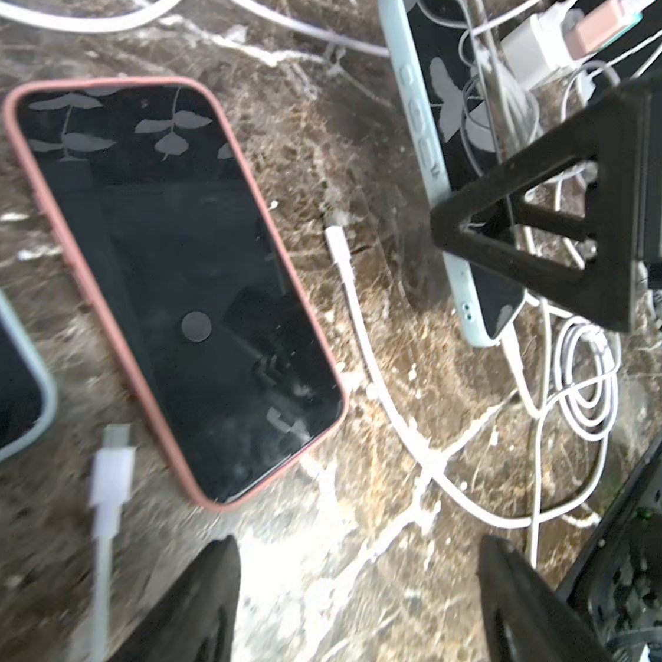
Please state the horizontal and vertical adjustment that aligns the gripper's axis with the pink-cased phone. Reply in plain English.
=> 6.9 centimeters to the left and 3.7 centimeters up in the gripper's own frame.
Would moving the gripper 5 centimeters in its pointing direction leave it still before the pink-cased phone?
=> yep
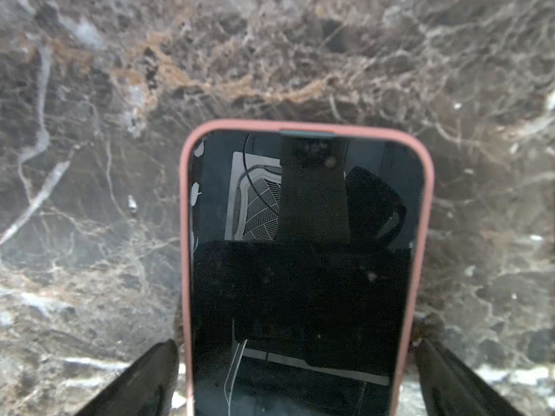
Please state the horizontal and vertical adjustment that aligns the gripper's axis with the pink-cased phone located at 301,263. Reply in plain English.
=> 0.2 centimeters to the right and 3.1 centimeters up in the gripper's own frame.
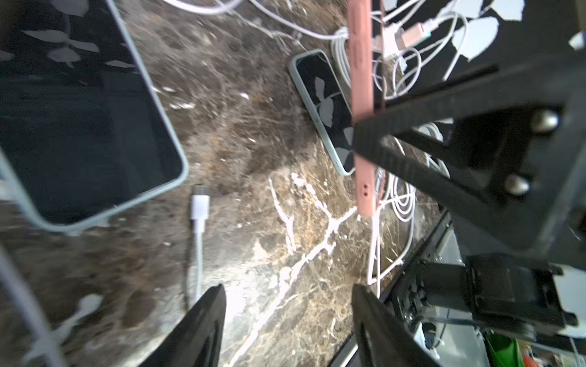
Please state the horizontal and vertical adjustment that aligns the gripper's axis with the pale-green-cased phone located at 78,126. Reply in plain English.
=> 11.3 centimeters to the left and 6.1 centimeters up in the gripper's own frame.
